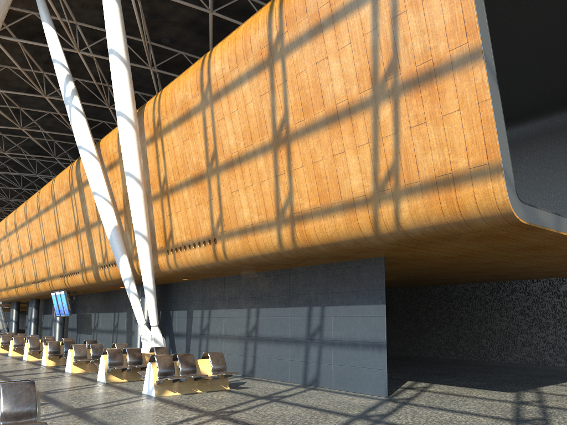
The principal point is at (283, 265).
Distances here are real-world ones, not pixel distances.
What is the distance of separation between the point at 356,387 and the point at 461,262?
153 inches

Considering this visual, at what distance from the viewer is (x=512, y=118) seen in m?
17.3

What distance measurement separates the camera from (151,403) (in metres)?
9.65

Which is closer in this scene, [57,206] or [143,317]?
[143,317]

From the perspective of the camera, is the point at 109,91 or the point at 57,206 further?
the point at 109,91

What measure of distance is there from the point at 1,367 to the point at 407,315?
1672 cm

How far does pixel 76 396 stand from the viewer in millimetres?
10548

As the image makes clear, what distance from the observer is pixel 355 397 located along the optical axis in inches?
413

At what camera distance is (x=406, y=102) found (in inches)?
304

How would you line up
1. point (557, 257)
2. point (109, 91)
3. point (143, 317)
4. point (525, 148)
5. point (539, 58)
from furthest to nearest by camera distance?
point (109, 91), point (525, 148), point (143, 317), point (539, 58), point (557, 257)

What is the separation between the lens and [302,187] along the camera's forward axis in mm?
9851

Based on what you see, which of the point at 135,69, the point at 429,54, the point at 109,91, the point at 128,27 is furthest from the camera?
the point at 109,91

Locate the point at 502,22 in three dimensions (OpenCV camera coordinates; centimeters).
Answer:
(501, -555, 1117)

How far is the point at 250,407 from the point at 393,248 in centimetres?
412

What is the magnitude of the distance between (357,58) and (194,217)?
653 centimetres

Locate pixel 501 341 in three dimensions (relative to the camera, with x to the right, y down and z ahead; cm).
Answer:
(861, 301, 1928)

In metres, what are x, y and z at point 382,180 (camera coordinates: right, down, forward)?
(1.70, -1.45, 8.33)

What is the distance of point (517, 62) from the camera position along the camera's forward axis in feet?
43.0

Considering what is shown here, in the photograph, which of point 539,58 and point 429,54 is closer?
point 429,54

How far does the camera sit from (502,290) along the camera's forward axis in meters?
19.4

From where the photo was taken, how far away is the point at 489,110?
22.2 feet

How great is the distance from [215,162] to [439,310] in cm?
1355

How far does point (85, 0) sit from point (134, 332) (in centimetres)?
1690
